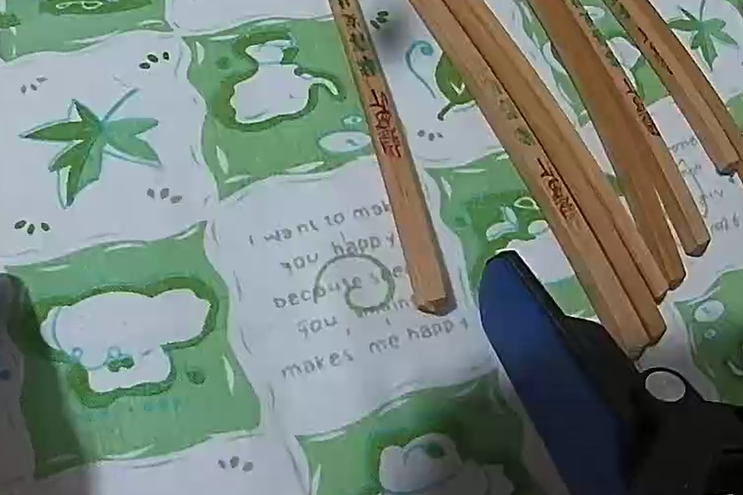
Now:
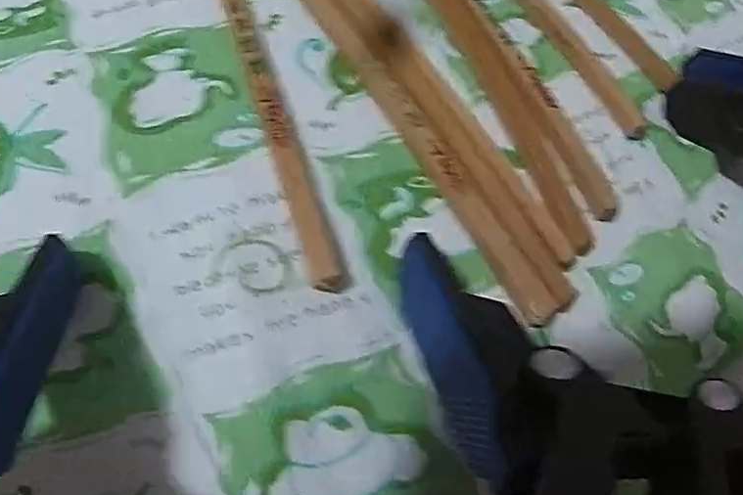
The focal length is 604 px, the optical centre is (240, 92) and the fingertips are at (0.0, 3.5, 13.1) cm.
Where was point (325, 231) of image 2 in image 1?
[431, 249]
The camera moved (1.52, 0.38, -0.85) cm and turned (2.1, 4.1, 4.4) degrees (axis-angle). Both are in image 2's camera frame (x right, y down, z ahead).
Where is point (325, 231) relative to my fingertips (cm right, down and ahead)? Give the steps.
Match in image 1: (431, 249)
Lens distortion: too large to triangulate
Depth ~ 12.8 cm
Right of the camera = (x - centre x) * depth / focal length = (325 - 240) * 12.8 / 604 = 1.8 cm
Down from the camera = (y - centre y) * depth / focal length = (231 - 92) * 12.8 / 604 = 2.9 cm
From the fingertips = (right, down, depth) - fingertips = (1.8, 2.9, 12.8) - (0.0, 3.5, 13.1) = (1.8, -0.6, -0.3) cm
Between the fingers? yes
